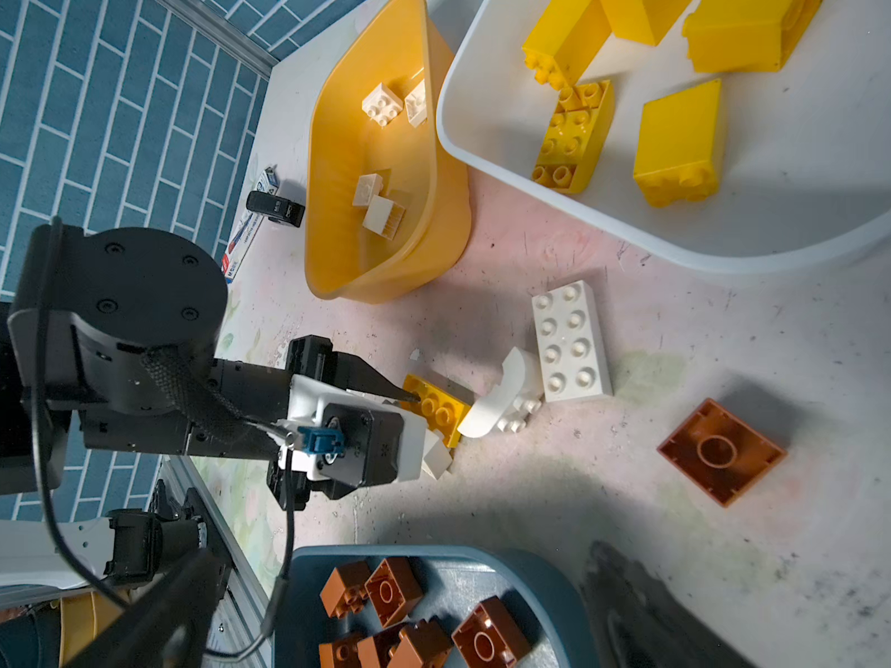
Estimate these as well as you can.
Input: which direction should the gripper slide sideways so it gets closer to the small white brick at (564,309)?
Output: Right
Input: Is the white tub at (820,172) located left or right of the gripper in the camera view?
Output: Right
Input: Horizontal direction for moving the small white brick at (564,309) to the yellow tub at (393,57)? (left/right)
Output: Left
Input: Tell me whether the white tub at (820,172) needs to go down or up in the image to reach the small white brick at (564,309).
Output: Down
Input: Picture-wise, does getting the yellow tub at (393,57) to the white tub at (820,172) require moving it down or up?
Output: Down
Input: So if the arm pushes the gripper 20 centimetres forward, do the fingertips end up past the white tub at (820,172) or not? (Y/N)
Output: Y
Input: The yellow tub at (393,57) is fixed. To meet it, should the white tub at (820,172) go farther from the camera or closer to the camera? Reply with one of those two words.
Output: Farther
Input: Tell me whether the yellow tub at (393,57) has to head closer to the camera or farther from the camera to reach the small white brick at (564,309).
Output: Closer
